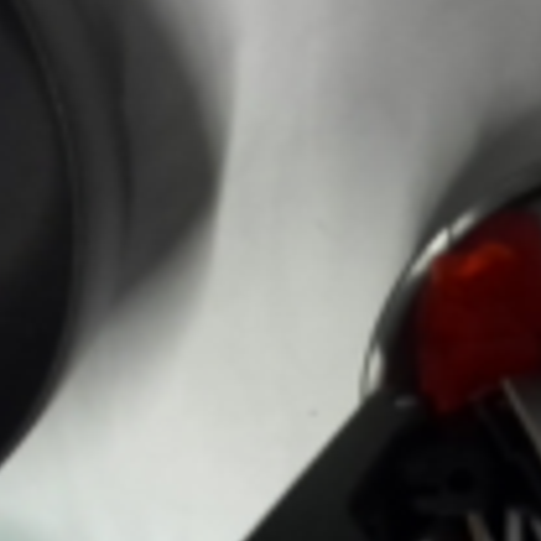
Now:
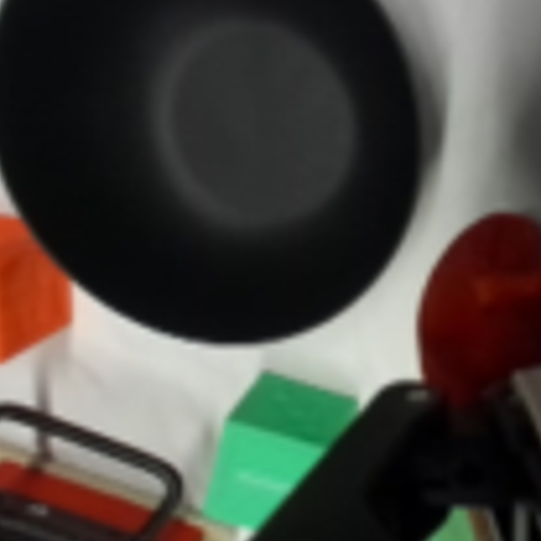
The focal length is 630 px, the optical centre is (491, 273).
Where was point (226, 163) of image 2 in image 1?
out of view
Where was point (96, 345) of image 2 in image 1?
out of view
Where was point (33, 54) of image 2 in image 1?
out of view
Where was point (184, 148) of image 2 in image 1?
out of view
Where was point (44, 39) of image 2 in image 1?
out of view
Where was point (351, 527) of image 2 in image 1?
on the gripper
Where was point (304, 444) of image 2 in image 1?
out of view
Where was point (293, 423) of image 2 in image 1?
out of view
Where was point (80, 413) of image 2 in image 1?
out of view
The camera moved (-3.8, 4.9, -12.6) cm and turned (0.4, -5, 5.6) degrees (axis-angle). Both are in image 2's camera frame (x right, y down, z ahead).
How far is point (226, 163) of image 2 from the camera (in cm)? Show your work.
Match in image 1: out of view, so can't triangulate
Depth ≈ 30.7 cm
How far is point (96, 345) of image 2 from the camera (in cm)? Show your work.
Match in image 1: out of view, so can't triangulate
Depth ≈ 33.7 cm
